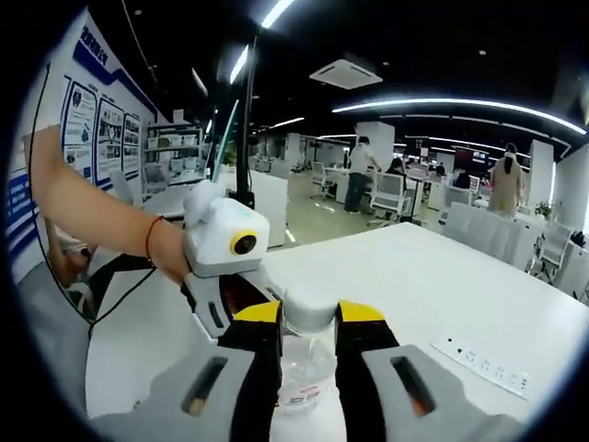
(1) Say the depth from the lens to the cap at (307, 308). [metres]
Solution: approx. 0.10 m
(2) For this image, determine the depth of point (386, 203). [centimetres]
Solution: approx. 269 cm
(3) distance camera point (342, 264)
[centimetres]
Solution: approx. 49 cm
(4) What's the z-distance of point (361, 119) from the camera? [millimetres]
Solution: approx. 5103 mm
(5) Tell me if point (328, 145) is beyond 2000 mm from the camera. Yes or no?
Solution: yes
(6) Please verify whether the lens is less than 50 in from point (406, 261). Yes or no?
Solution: yes
